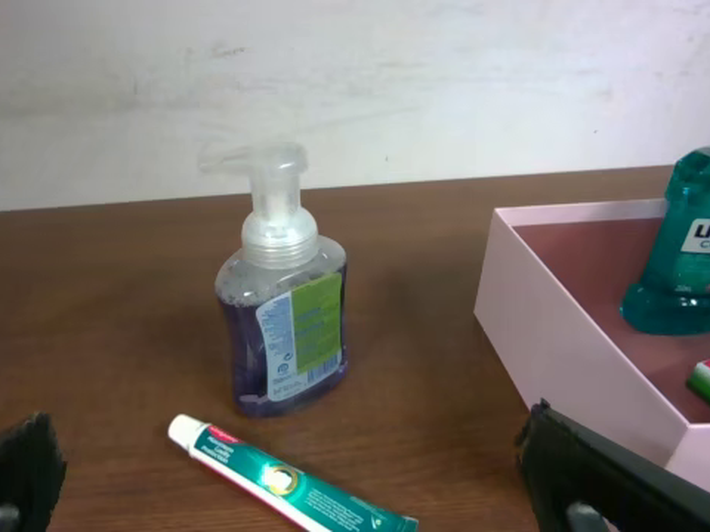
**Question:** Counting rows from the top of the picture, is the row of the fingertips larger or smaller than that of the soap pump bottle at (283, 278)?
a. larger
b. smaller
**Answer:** a

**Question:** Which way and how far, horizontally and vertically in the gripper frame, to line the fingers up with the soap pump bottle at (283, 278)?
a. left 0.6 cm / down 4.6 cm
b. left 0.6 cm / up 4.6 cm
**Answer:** a

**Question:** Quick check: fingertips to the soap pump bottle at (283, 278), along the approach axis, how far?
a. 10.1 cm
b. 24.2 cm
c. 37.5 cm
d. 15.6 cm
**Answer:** d

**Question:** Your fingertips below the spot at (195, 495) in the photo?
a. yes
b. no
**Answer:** b

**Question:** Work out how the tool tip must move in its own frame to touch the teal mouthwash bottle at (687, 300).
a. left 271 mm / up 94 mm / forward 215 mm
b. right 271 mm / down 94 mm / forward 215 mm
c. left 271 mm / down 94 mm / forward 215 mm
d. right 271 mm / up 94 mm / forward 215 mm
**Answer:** b

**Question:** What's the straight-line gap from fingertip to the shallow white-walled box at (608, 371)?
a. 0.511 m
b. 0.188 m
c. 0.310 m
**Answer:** b

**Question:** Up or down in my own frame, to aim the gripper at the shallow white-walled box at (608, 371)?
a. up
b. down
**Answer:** b

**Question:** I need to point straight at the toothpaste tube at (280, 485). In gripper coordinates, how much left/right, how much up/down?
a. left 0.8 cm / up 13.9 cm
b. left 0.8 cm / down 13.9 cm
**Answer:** b

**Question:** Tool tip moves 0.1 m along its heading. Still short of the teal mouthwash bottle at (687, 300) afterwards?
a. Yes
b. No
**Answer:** a

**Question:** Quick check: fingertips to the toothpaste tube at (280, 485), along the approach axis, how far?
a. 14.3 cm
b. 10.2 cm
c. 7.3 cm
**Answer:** b

